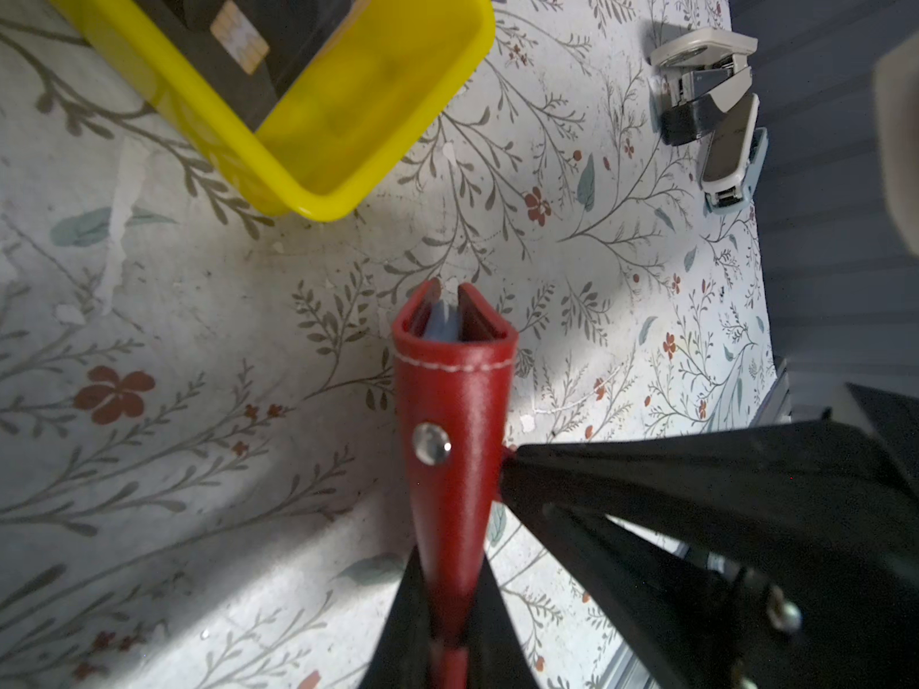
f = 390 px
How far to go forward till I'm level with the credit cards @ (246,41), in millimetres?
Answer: Around 46 millimetres to go.
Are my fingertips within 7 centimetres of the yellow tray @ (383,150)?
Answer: no
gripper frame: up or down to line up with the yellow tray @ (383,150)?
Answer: Go up.
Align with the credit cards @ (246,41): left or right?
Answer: Going by the photo, left.
